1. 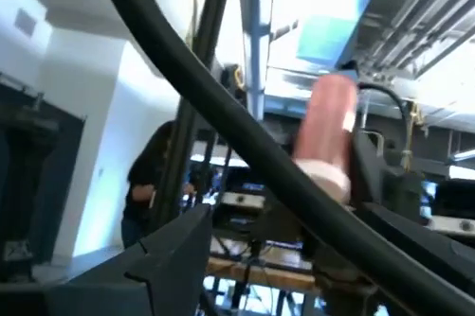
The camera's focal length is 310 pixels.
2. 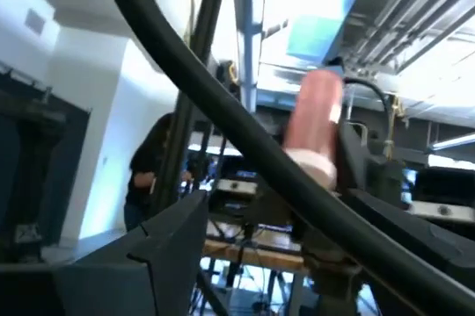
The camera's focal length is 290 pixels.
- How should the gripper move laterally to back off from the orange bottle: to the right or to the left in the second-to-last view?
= left
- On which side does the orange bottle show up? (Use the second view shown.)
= right
